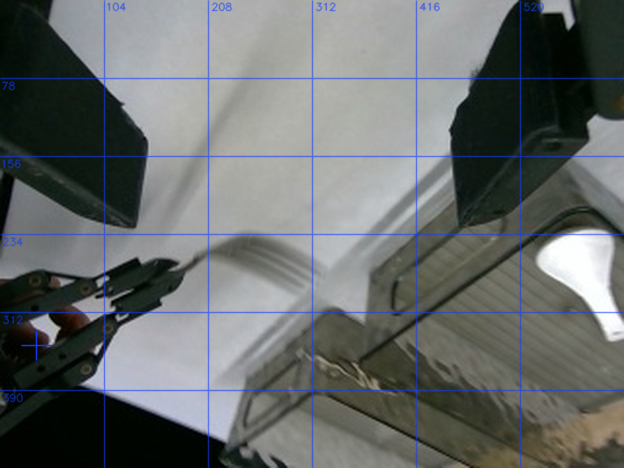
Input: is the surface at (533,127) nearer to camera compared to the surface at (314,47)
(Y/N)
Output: Y
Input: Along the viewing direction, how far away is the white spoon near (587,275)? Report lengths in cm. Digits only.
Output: 25.7
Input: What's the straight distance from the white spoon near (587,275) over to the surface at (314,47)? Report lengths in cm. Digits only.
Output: 21.5
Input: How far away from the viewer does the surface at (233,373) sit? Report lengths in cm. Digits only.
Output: 41.4
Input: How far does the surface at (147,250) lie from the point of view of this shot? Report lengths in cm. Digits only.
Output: 32.9
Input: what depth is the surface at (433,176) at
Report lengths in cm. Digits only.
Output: 25.2
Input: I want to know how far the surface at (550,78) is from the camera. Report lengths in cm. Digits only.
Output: 6.2
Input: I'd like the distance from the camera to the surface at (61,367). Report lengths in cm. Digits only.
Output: 22.0
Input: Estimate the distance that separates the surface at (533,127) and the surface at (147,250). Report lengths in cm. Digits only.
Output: 31.2
